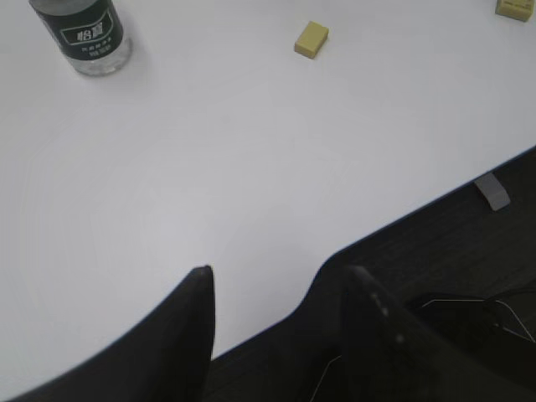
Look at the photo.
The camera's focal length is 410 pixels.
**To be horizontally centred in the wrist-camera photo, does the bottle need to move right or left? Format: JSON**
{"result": "right"}

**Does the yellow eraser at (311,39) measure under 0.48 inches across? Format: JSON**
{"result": false}

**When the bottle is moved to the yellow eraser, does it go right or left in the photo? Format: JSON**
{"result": "right"}

